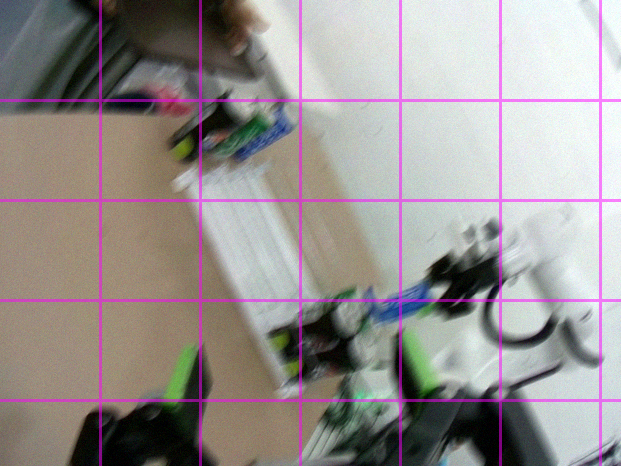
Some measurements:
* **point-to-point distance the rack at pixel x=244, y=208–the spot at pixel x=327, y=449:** 64 cm
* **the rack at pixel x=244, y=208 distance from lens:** 61 cm
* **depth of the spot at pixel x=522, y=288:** 182 cm
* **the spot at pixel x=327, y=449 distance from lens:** 78 cm
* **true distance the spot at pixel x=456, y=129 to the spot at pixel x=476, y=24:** 67 cm
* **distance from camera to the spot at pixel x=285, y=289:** 63 cm
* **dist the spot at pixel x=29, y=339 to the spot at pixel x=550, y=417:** 282 cm
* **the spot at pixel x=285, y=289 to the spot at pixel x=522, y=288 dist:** 178 cm
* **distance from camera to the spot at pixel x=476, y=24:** 161 cm
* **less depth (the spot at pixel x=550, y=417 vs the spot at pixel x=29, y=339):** the spot at pixel x=29, y=339
